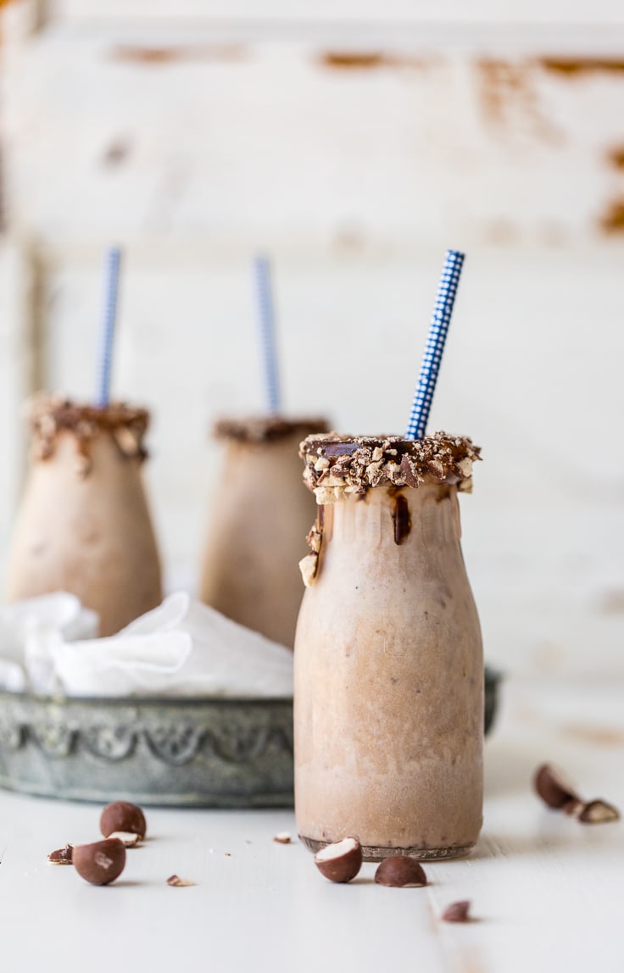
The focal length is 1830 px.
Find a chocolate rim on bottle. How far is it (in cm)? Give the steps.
Location: (385, 461)
Opposite edges: (307, 465), (480, 458)
Size in the image = √((480 − 307)² + (465 − 458)²) = 173 px
Physical size ≈ 5.8 cm
Distance = focal length × physical size / size in the image = 1830 × 5.8 / 173 = 61.4 cm
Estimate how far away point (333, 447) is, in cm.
61.7
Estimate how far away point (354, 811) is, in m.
0.61
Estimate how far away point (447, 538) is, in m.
0.62
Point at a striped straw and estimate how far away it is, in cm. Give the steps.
Location: (434, 343)
Opposite edges: (415, 437), (455, 250)
Size in the image = √((455 − 415)² + (437 − 250)²) = 191 px
Physical size ≈ 6.6 cm
Distance = focal length × physical size / size in the image = 1830 × 6.6 / 191 = 63.2 cm
